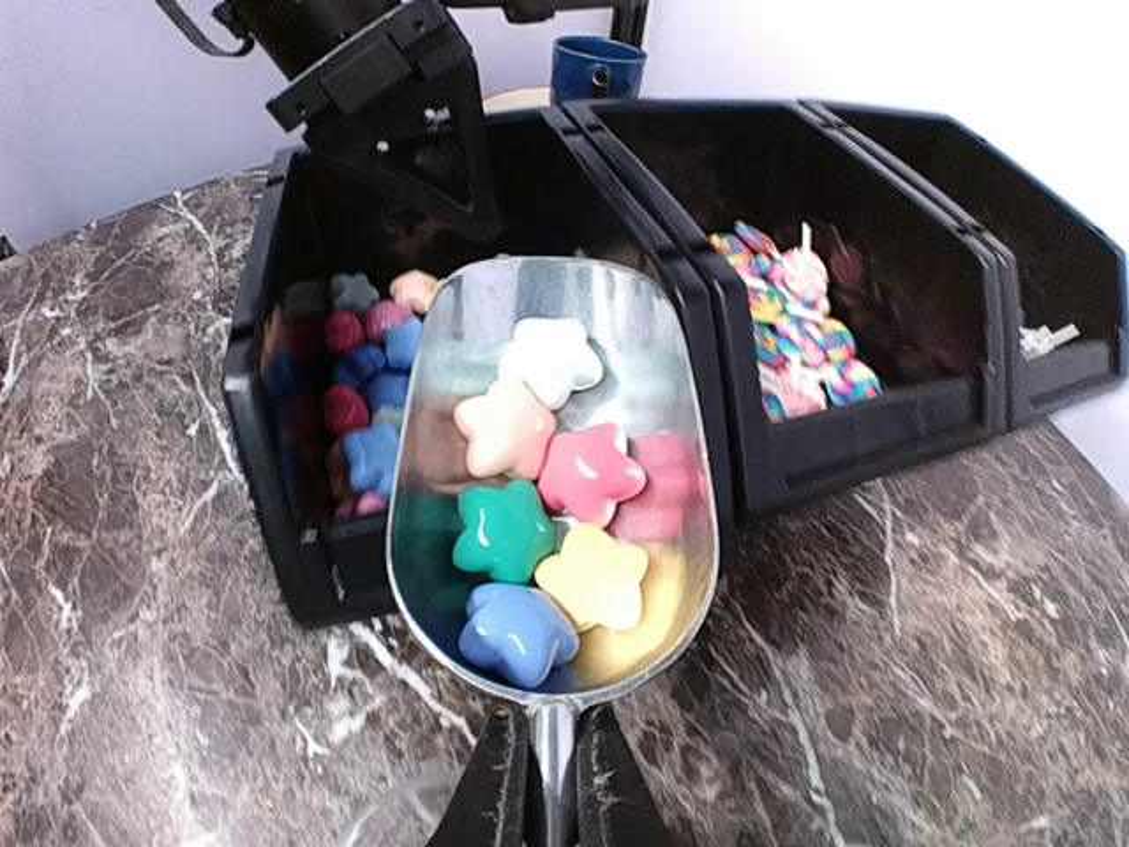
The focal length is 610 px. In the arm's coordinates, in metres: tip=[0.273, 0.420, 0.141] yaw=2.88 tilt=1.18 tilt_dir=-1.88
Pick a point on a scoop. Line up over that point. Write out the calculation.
Scoop: at (644, 392)
Going straight down, the gripper lands at: (510, 807)
Error right in the picture ≈ 0.020 m
Error up in the picture ≈ 0.072 m
Picture right, in the arm's axes = (cos(yaw), sin(yaw)) = (cos(2.88), sin(2.88)) = (-0.966, 0.259)
Picture up, in the arm's axes = (-sin(yaw), cos(yaw)) = (-0.259, -0.966)
Move = error right × picture right + error up × picture up = 0.020 × (-0.966, 0.259) + 0.072 × (-0.259, -0.966) = (-0.038, -0.064) m
Target = tip + move = (0.273, 0.420) + (-0.038, -0.064) = (0.235, 0.356) m
Distance to move = √((-0.038)² + (-0.064)²) = 0.074 m
Already lined up (within 0.02 m)? 0.074 ≥ 0.02, so no
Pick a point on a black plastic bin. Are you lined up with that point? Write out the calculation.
Black plastic bin: at (708, 166)
Going straight down, the gripper lands at: (510, 807)
Error right in the picture ≈ 0.076 m
Error up in the picture ≈ 0.241 m
Picture right, in the arm's axes = (cos(yaw), sin(yaw)) = (cos(2.88), sin(2.88)) = (-0.966, 0.259)
Picture up, in the arm's axes = (-sin(yaw), cos(yaw)) = (-0.259, -0.966)
Move = error right × picture right + error up × picture up = 0.076 × (-0.966, 0.259) + 0.241 × (-0.259, -0.966) = (-0.136, -0.213) m
Target = tip + move = (0.273, 0.420) + (-0.136, -0.213) = (0.137, 0.207) m
Distance to move = √((-0.136)² + (-0.213)²) = 0.253 m
Lined up (within 0.02 m)? 0.253 ≥ 0.02, so no
